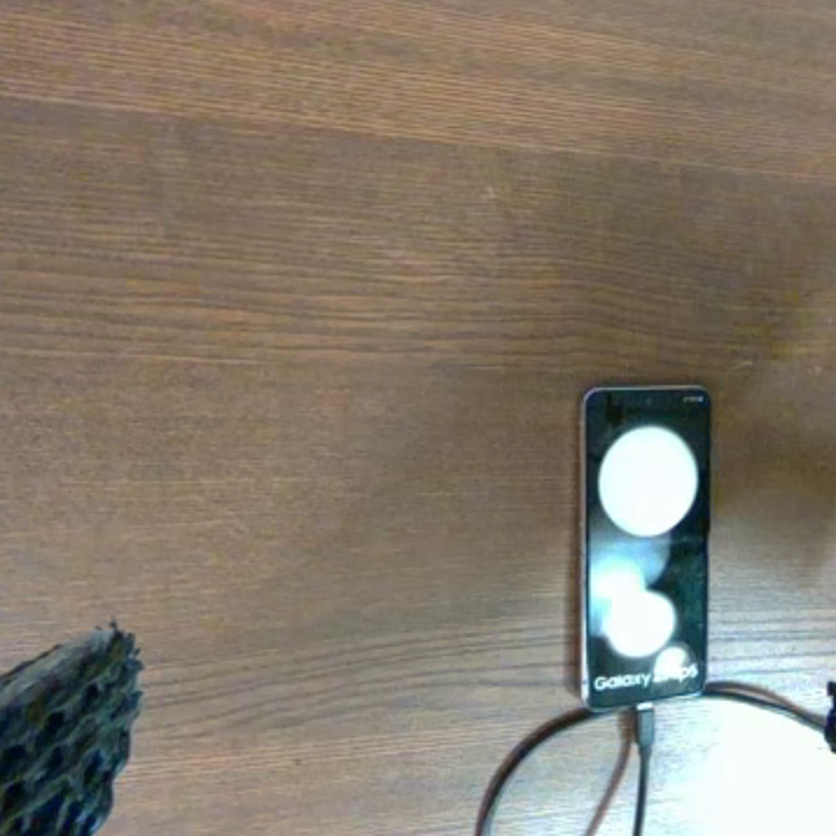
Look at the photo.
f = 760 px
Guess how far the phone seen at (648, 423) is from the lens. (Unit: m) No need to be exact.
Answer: 0.38
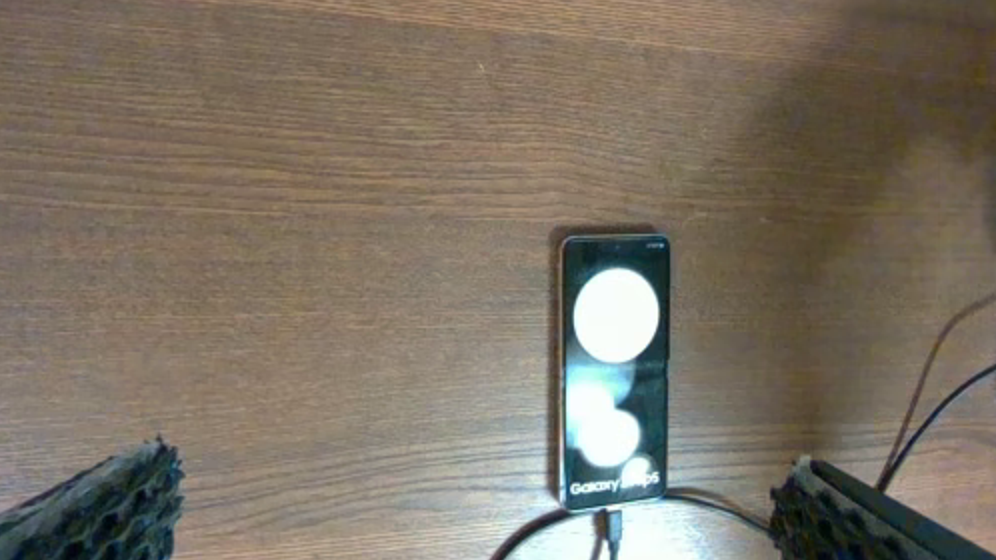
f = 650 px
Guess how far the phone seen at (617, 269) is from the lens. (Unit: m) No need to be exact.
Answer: 0.38
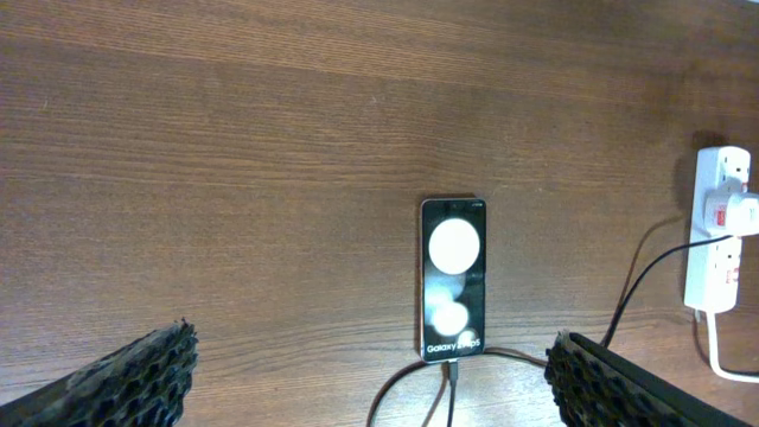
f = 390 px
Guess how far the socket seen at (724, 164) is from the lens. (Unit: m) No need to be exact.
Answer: 0.47
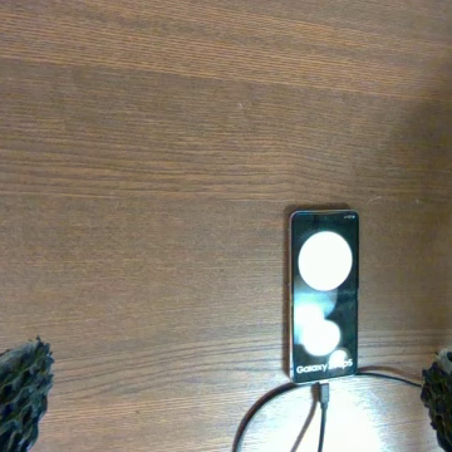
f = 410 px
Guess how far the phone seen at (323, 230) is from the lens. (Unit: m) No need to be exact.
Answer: 0.38
